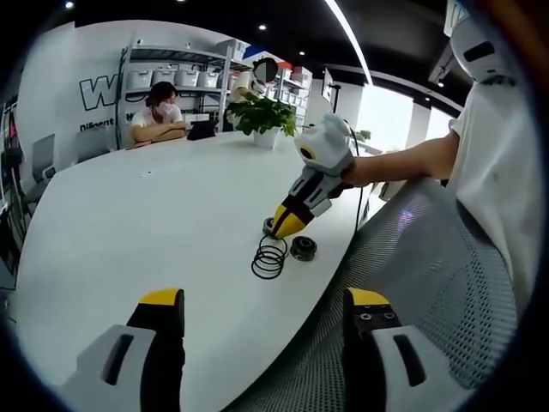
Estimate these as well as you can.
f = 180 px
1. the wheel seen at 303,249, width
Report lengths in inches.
1.6 inches
